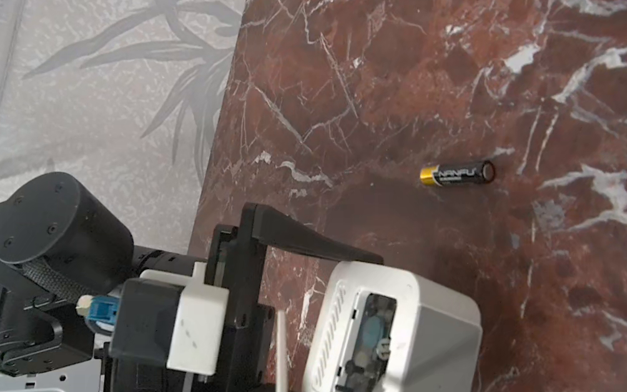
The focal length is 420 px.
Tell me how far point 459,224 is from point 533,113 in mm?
78

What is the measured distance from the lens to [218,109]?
798 mm

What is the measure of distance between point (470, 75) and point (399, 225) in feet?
0.371

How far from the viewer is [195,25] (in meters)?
0.747

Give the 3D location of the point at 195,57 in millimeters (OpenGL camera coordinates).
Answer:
(-220, 238, -757)

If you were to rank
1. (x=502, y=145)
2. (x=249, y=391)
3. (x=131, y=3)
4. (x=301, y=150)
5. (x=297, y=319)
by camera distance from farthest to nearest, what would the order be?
1. (x=131, y=3)
2. (x=301, y=150)
3. (x=297, y=319)
4. (x=502, y=145)
5. (x=249, y=391)

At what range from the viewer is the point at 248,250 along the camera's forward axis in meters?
0.252

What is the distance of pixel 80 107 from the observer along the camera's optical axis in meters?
0.680

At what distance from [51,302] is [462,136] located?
0.292 meters

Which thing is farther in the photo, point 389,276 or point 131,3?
point 131,3

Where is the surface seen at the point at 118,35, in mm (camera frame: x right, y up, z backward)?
(-332, 255, -689)

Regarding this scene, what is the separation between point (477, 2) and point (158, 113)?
0.589 m

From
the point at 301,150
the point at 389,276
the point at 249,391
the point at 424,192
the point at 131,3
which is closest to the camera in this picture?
the point at 389,276

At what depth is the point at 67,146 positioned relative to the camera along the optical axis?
2.235 ft

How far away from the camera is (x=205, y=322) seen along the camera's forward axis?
17.6 centimetres

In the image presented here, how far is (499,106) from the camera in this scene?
0.923ft

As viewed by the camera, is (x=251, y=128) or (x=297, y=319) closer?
(x=297, y=319)

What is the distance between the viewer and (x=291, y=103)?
1.688 feet

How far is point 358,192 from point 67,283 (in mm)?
240

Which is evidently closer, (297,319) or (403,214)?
(403,214)

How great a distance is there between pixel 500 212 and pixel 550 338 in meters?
0.070

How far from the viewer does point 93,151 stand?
0.704 m

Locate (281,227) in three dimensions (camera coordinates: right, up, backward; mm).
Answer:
(-20, -17, -253)
